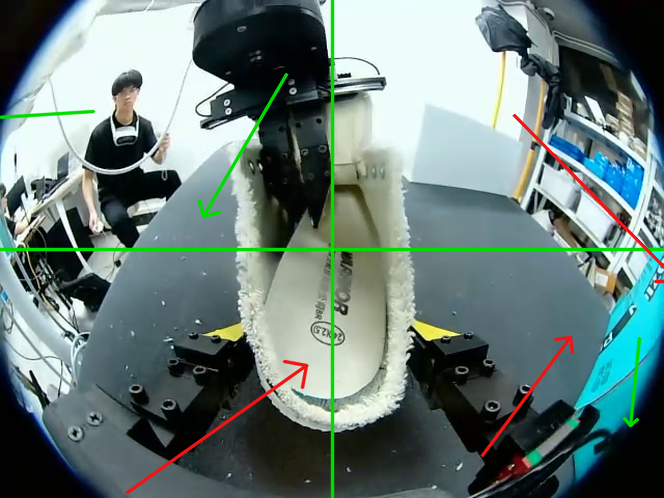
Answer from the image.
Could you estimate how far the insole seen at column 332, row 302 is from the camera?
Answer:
Close to 4.4 inches.
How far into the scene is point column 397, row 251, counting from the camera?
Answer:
It's 3.9 inches away.
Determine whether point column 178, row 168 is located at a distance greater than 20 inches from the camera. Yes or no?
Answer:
yes
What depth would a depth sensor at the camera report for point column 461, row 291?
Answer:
It's roughly 6.5 inches from the lens.
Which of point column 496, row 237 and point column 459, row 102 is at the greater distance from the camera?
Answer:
My answer is point column 459, row 102.
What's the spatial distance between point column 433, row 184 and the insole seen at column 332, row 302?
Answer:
I get 13.3 inches.
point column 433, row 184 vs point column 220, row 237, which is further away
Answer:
Point column 433, row 184, it's more distant.
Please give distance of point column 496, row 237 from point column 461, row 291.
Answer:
5.8 inches
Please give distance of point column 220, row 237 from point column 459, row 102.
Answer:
Around 70.7 inches.
